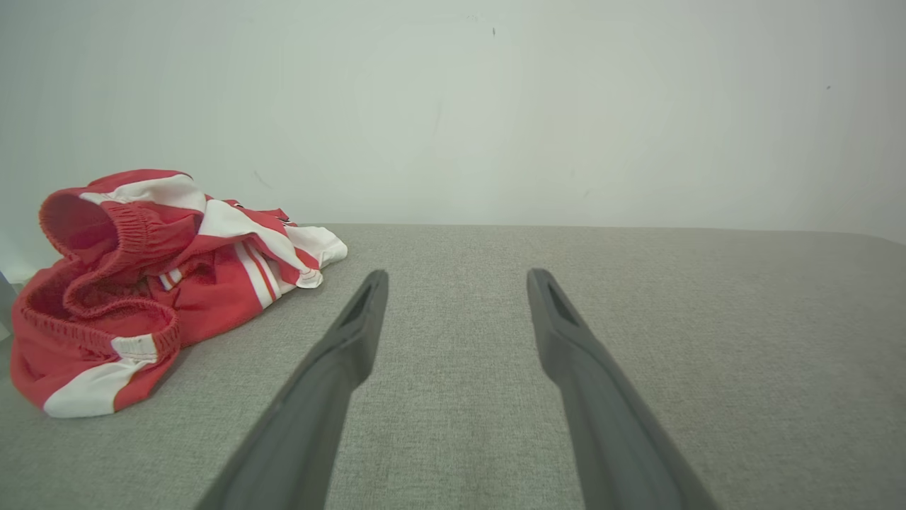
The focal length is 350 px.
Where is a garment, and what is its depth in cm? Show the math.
Location: (180, 261)
Endpoints: (93, 182), (197, 341)
Size in the image = sqrt((197 - 93)^2 + (341 - 182)^2) = 190 px
Physical size: about 14.2 cm
Distance = focal length * physical size / size in the image = 350 * 14.2 / 190 = 26.2 cm
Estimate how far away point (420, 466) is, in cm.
19.8
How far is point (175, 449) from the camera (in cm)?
20.4
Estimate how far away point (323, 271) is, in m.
0.368
